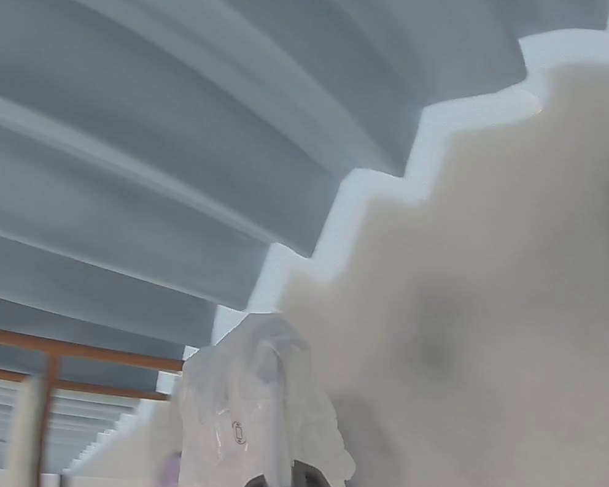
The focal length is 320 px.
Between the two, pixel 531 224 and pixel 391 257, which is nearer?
pixel 531 224

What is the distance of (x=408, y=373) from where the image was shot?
39.0 cm

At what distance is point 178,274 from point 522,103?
24.43 inches

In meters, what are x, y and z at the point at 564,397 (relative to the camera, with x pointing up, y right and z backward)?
(-0.137, 0.263, -0.242)

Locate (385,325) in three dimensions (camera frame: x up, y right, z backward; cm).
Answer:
(-11.7, 11.9, -44.8)

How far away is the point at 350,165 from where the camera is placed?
533 millimetres

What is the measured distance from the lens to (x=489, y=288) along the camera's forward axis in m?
0.353

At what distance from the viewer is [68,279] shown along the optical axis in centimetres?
54.3

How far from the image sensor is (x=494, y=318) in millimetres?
334

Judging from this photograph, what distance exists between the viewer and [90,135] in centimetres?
33.2

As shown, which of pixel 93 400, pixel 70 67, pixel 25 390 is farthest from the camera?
pixel 93 400

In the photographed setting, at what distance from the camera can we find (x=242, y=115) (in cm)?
44.3

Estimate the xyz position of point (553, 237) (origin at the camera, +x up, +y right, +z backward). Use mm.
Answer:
(20, 283, -318)

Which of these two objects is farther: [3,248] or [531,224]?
[3,248]

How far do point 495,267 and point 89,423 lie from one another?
1573 mm

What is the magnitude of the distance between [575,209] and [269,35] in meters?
0.381

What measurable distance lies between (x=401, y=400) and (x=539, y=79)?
49.9 cm

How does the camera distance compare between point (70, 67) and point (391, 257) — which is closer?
point (70, 67)

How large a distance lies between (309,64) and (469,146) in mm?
260

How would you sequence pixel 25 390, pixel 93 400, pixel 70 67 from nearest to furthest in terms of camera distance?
pixel 70 67 < pixel 25 390 < pixel 93 400

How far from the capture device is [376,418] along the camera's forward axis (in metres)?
0.397

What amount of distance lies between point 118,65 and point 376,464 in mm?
613

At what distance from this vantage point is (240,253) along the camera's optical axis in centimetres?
62.9
